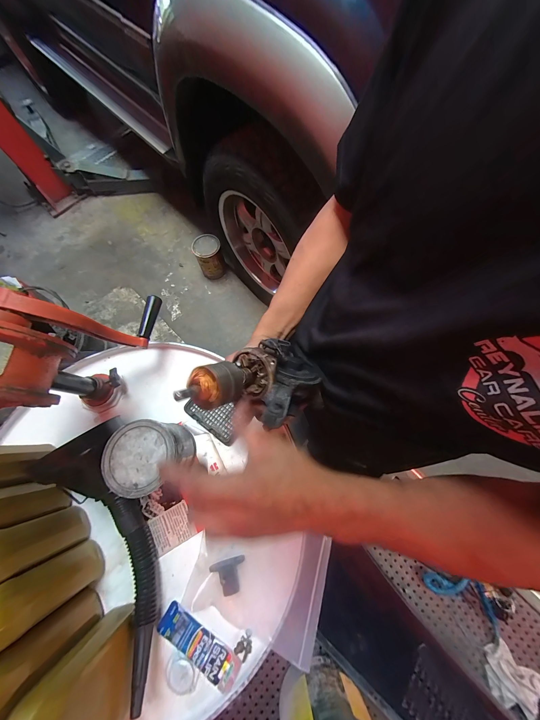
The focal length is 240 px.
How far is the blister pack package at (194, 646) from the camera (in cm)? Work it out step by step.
Endpoints: (163, 614), (235, 679)
True size ≈ 14.1 cm
Size in the image = √((235 − 163)² + (679 − 614)²) = 97 px
Depth = focal length × true size / size in the image = 240 × 14.1 / 97 = 34.9 cm
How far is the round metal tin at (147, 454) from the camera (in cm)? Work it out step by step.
Endpoints: (101, 454), (195, 454)
True size ≈ 15.1 cm
Size in the image = 195 − 101 = 94 px
Depth = focal length × true size / size in the image = 240 × 15.1 / 94 = 38.6 cm
